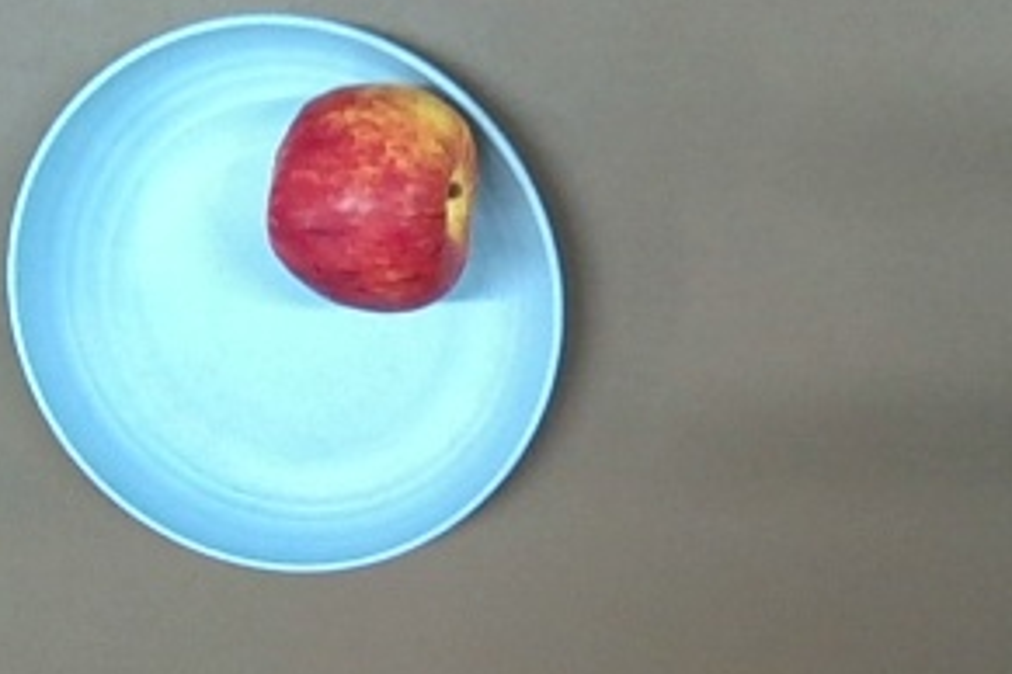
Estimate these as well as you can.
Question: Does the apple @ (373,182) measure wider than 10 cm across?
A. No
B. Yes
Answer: A.

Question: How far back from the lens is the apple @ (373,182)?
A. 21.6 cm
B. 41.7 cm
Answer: B.

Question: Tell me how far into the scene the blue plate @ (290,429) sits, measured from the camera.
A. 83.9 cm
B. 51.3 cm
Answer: B.

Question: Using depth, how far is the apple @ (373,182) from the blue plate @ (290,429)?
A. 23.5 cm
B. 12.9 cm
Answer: B.

